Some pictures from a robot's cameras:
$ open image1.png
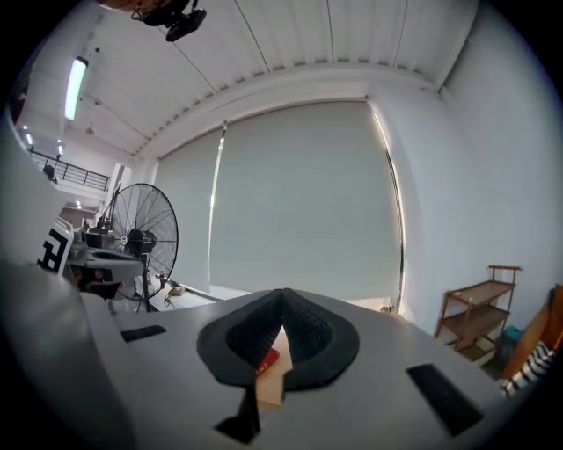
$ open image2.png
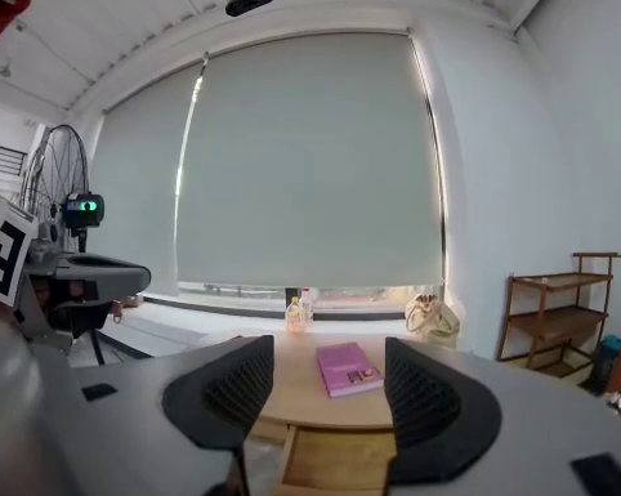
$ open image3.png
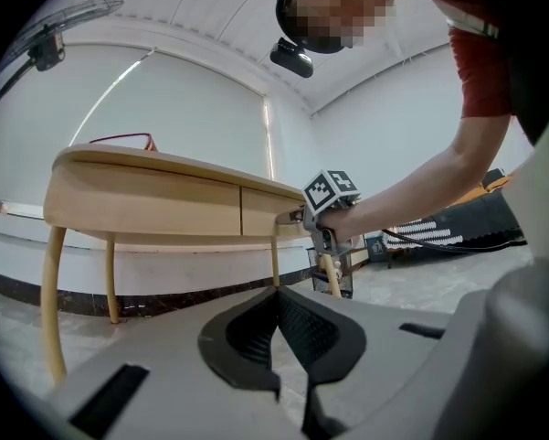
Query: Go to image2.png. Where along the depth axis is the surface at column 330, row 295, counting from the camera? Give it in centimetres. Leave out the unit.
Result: 118.1
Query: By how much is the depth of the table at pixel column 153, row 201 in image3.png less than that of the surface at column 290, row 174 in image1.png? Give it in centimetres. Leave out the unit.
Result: 93.7
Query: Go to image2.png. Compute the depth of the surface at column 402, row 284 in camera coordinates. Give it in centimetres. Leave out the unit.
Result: 101.8
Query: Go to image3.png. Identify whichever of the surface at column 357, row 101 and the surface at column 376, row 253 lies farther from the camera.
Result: surface at column 357, row 101
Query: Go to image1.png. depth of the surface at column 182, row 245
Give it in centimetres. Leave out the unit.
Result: 140.1
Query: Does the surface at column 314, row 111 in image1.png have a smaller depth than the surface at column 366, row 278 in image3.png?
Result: No
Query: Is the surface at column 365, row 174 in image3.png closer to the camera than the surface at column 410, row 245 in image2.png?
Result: No
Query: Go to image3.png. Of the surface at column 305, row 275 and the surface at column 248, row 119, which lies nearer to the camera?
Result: surface at column 305, row 275
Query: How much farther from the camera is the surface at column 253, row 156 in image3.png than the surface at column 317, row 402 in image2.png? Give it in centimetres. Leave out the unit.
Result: 88.8
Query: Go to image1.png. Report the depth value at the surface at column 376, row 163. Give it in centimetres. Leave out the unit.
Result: 93.6
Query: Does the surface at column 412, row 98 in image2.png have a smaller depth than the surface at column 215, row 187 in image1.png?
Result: Yes
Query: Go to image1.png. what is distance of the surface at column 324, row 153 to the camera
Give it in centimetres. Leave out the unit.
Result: 106.3
